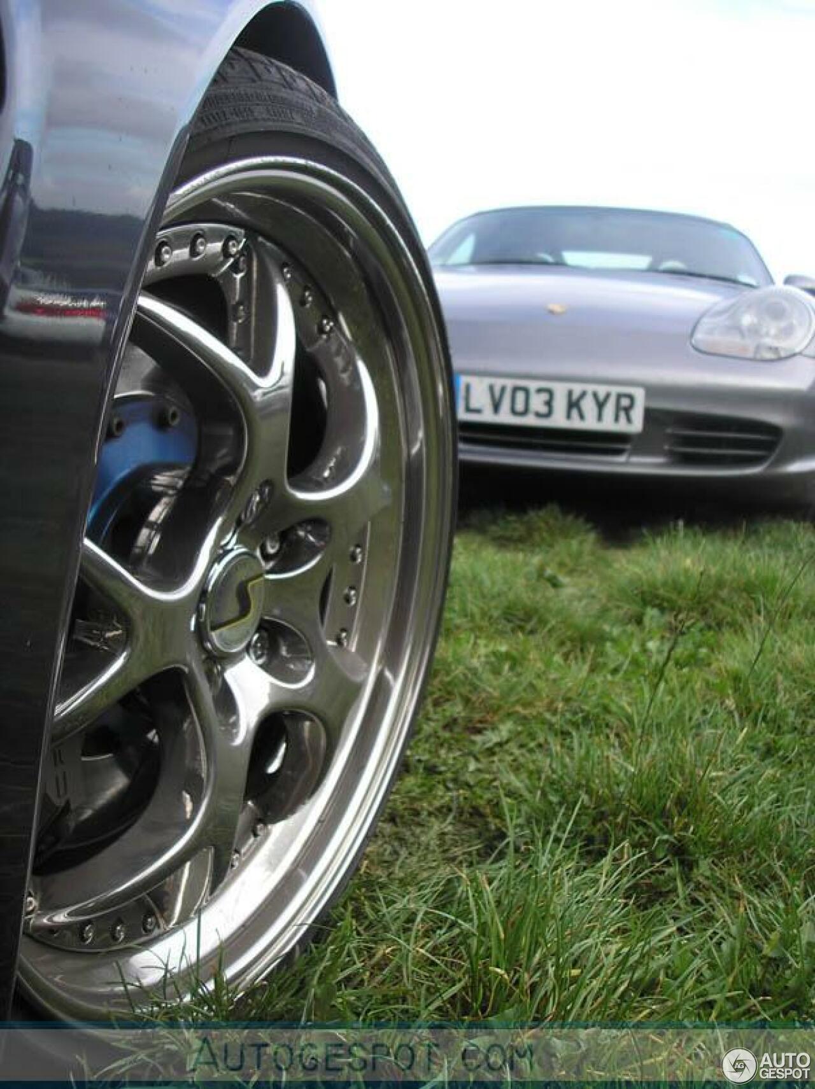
- Planning a pinch grasp: is the black tire narrower than the 0.25 metres finger gap?
- Yes.
- Can you see whether the chrome alloy wheel or the polished wheel lip is farther from the camera?
- The polished wheel lip.
- Measure longest side of the polished wheel lip. (in meters)
- Approx. 0.517 metres.
- Estimate depth: the blue brake caliper. (in meters)
- Approx. 1.052 metres.
